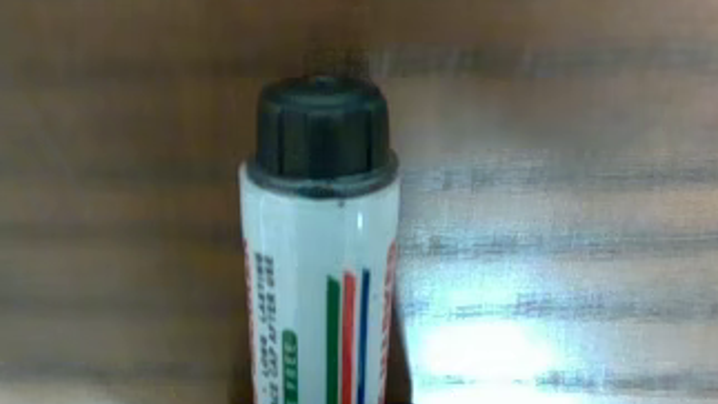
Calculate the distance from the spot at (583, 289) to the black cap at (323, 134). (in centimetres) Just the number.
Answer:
4.2
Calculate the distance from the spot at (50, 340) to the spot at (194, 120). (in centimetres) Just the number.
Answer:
3.6
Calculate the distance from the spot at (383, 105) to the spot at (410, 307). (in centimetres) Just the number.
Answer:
3.0
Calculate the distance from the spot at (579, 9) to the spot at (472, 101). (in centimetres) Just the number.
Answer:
1.4
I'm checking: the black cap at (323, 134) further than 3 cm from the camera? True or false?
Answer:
True.
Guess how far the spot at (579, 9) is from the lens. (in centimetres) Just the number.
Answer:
7.6
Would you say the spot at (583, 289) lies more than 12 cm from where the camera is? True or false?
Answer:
False.
